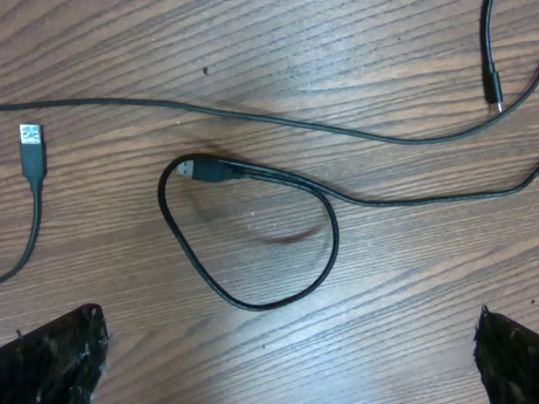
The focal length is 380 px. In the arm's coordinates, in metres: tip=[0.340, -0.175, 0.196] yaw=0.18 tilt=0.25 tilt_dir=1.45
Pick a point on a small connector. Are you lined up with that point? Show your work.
Small connector: pixel (32, 136)
Spot straight below the gripper: (276, 180)
Error right in the picture ~ -0.173 m
Error up in the picture ~ 0.032 m
Picture right, in the arm's axes = (cos(yaw), sin(yaw)) = (cos(0.18), sin(0.18)) = (0.984, 0.179)
Picture up, in the arm's axes = (-sin(yaw), cos(yaw)) = (-0.179, 0.984)
Move = error right * picture right + error up * picture up = -0.173 * (0.984, 0.179) + 0.032 * (-0.179, 0.984) = (-0.176, 0.001) m
Target = tip + move = (0.340, -0.175) + (-0.176, 0.001) = (0.164, -0.174) m
Distance to move = sqrt((-0.176)**2 + 0.001**2) = 0.176 m
Lined up (within 0.02 m)? 0.176 >= 0.02, so no
